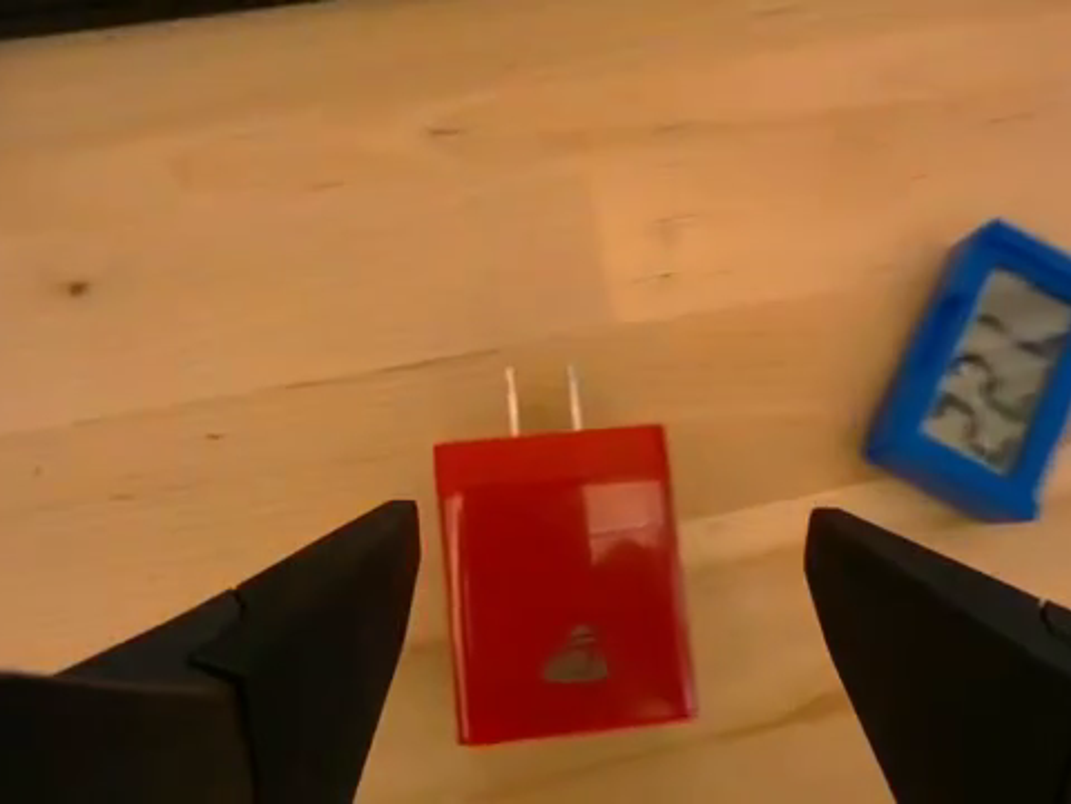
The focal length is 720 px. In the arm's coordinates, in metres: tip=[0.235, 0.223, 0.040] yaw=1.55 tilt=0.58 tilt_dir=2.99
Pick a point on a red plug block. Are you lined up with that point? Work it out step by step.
Red plug block: pixel (563, 575)
Spot straight below the gripper: (590, 541)
Gap right in the image ≈ -0.005 m
Gap up in the image ≈ -0.005 m
Image right, in the arm's axes = (cos(yaw), sin(yaw)) = (cos(1.55), sin(1.55)) = (0.021, 1.000)
Image up, in the arm's axes = (-sin(yaw), cos(yaw)) = (-1.000, 0.021)
Move = gap right * image right + gap up * image up = -0.005 * (0.021, 1.000) + (-0.005) * (-1.000, 0.021) = (0.005, -0.005) m
Target = tip + move = (0.235, 0.223) + (0.005, -0.005) = (0.240, 0.218) m
Length of the move = sqrt(0.005^2 + (-0.005)^2) = 0.007 m
Lined up (within 0.02 m)? 0.007 < 0.02, so yes
